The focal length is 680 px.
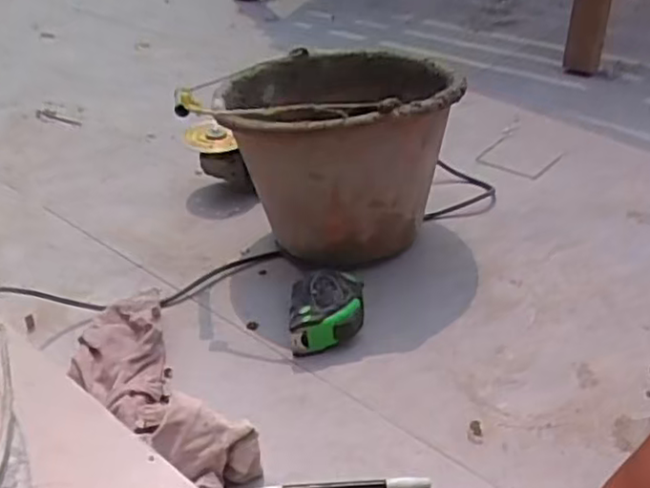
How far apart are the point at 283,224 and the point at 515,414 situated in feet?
1.04

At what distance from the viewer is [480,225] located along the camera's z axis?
0.87 meters

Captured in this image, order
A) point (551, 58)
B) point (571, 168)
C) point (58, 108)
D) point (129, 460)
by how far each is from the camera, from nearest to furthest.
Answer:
1. point (129, 460)
2. point (571, 168)
3. point (58, 108)
4. point (551, 58)

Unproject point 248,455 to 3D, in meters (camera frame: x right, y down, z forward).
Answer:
(-0.062, 0.171, 0.548)

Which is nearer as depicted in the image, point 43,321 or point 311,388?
point 311,388

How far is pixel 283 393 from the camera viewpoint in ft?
2.16

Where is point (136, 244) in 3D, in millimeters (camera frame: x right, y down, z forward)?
(-237, 1, 848)

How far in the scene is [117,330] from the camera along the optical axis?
675mm

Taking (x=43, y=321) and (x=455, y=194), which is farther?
(x=455, y=194)

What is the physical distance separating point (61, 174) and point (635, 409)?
0.81 m

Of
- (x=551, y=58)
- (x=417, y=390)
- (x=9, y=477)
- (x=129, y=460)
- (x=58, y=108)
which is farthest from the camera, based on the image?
(x=551, y=58)

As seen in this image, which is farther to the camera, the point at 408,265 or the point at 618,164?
the point at 618,164

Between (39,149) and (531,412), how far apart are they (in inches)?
33.17

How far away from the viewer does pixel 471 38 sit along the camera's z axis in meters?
1.36

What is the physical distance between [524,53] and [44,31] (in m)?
1.01

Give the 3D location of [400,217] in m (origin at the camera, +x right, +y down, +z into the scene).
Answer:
(0.087, -0.031, 0.781)

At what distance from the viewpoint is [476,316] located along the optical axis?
0.73m

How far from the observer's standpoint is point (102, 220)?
0.90m

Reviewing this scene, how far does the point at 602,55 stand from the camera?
50.90 inches

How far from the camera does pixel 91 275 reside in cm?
82.6

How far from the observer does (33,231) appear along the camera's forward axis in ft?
2.90

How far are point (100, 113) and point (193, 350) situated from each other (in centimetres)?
62.6

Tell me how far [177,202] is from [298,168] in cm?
31.1
